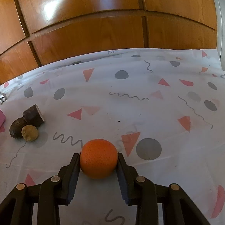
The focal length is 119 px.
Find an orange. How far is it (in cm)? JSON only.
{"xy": [98, 158], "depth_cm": 9.5}
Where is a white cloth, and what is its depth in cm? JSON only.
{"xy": [167, 113], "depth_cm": 15.1}
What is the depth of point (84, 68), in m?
0.295
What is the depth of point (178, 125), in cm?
13.4
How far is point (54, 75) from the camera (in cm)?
31.0
